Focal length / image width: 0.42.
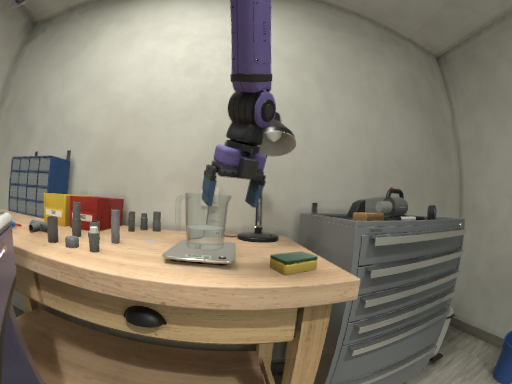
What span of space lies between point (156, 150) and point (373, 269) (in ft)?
3.228

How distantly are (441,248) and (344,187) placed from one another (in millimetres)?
578

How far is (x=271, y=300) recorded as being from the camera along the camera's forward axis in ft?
1.155

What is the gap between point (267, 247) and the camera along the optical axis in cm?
69.4

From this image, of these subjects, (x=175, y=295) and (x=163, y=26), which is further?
(x=163, y=26)

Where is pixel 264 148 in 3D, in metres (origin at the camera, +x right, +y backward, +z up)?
(0.029, -0.711, 0.147)

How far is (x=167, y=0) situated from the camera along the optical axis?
0.941 metres

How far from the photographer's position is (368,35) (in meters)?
1.147

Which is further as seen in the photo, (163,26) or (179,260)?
(163,26)

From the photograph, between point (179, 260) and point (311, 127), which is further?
point (311, 127)

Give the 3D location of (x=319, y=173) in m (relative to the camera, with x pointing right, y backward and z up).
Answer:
(0.315, -1.026, 0.092)

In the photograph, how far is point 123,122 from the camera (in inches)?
35.18

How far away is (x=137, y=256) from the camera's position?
0.444m

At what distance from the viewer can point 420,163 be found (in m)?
1.148

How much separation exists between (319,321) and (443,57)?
7.989 ft

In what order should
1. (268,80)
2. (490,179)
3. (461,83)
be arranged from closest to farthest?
(268,80) → (490,179) → (461,83)

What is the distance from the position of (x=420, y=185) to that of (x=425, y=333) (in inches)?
37.01

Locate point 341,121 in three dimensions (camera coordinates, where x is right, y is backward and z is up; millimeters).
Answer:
(466, -1060, 385)

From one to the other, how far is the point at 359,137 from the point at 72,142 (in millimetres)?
1597

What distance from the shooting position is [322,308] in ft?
1.353

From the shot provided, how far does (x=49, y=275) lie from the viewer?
11.15 inches

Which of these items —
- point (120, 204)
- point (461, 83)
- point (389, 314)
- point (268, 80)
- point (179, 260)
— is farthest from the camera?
point (461, 83)

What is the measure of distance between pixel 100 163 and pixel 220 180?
632 millimetres
